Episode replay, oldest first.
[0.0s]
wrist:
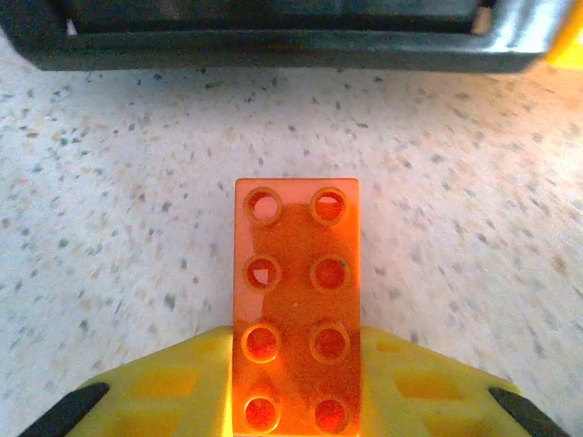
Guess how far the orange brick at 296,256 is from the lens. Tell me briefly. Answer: It's 3.5 inches away.
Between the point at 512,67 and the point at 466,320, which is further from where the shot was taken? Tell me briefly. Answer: It's the point at 466,320.
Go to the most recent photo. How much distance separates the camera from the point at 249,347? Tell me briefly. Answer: It's about 3.4 inches away.
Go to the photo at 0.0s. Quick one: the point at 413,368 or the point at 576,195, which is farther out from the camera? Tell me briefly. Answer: The point at 576,195 is more distant.
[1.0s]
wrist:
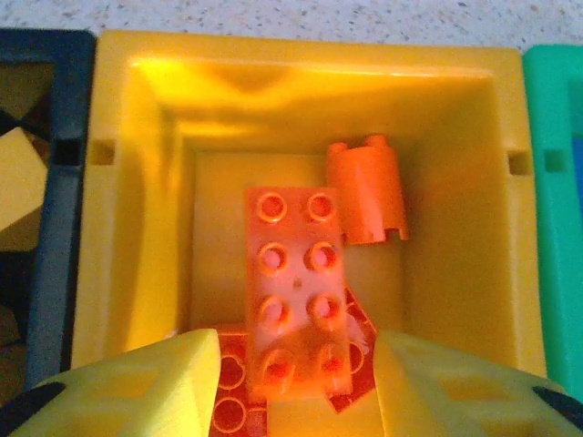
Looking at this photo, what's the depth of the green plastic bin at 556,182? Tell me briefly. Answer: About 3.8 inches from the camera.
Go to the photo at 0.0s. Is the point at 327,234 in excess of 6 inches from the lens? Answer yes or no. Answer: no
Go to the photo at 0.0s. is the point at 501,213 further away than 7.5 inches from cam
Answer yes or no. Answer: no
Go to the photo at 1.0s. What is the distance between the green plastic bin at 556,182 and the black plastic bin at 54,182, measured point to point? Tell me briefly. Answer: Looks like 5.3 inches.
